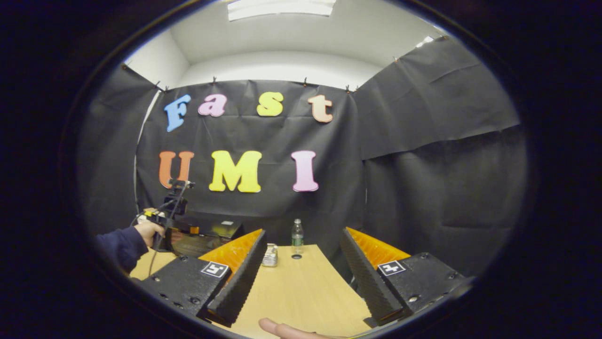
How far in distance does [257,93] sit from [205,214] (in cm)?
112.5

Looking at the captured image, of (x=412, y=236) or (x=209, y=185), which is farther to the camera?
(x=209, y=185)

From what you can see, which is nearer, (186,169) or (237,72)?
(186,169)

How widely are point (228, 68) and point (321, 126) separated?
121.3 cm

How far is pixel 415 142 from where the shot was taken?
2.046 ft

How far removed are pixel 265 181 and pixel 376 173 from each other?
0.753 m

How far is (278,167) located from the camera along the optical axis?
1.006 metres

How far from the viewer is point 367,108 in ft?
3.433

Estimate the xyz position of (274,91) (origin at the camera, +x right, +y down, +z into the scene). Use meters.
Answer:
(-0.234, -0.778, 1.087)

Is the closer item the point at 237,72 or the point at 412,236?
the point at 412,236

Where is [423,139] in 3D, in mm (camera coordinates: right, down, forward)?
(623, -197, 569)

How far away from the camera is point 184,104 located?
2.813 feet

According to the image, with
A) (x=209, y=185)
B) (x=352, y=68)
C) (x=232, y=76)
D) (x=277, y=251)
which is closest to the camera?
(x=277, y=251)

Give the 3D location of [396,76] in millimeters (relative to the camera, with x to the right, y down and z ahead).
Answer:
(656, -761, 689)

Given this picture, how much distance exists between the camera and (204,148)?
35.86 inches

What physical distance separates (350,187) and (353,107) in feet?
2.685

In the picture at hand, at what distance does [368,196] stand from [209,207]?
1112 millimetres

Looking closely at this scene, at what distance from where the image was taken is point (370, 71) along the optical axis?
142.1 centimetres

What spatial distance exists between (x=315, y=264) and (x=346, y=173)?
2.388ft

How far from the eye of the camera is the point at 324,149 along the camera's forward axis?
106.4 cm

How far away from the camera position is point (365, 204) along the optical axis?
1.039 meters

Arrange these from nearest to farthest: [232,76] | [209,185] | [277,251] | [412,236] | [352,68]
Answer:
[412,236] < [277,251] < [209,185] < [232,76] < [352,68]

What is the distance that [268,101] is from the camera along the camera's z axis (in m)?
1.061
